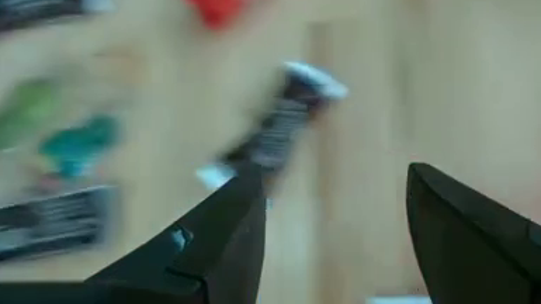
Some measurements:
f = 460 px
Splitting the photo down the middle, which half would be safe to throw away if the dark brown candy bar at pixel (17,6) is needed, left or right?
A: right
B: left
A
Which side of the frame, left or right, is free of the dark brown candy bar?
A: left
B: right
B
